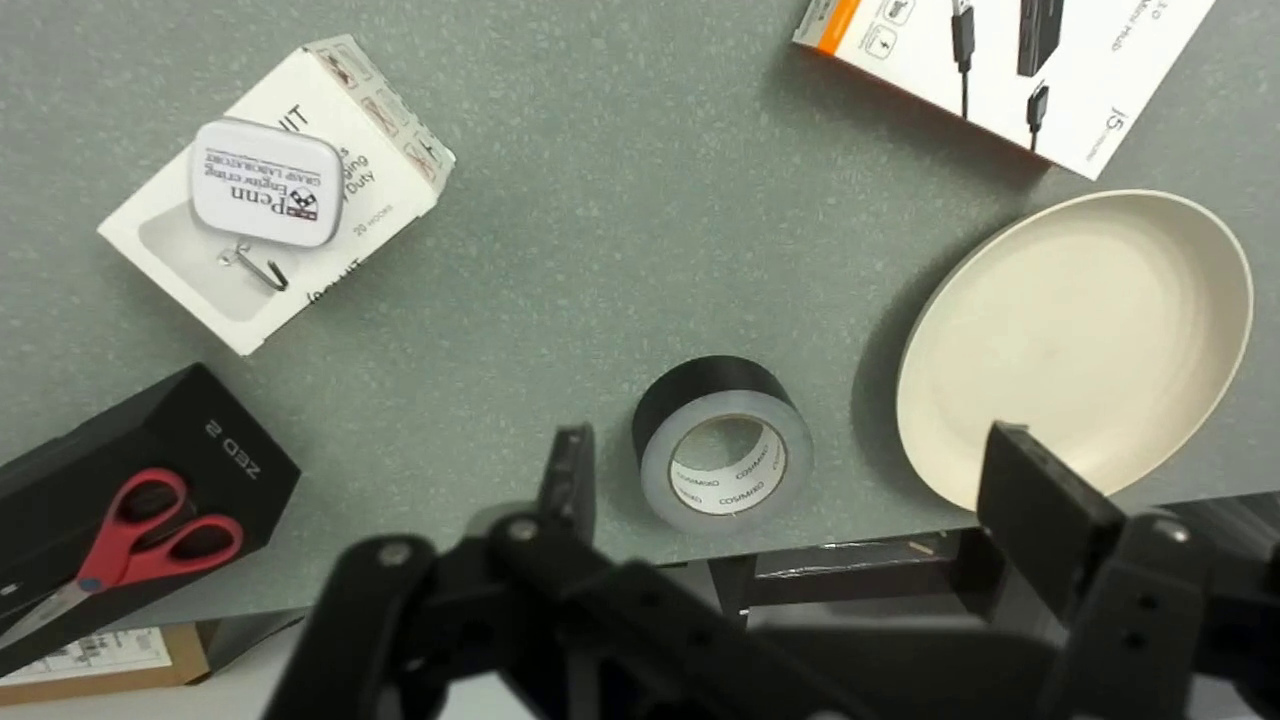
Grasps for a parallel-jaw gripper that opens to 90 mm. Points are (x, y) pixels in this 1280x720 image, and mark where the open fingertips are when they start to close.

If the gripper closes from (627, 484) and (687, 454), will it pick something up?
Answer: Yes

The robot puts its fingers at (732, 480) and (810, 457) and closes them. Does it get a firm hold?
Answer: No

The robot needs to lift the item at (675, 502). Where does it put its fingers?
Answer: [[626, 475], [683, 454]]

